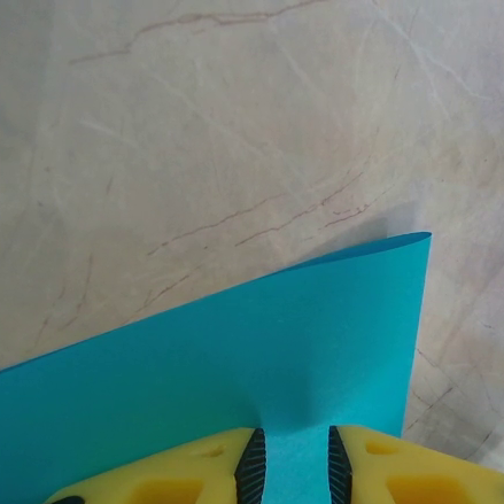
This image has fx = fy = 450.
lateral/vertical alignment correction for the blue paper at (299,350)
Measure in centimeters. Approximately 0.1cm right and 2.1cm up.
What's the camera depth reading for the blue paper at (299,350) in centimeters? Looks like 8.7cm.
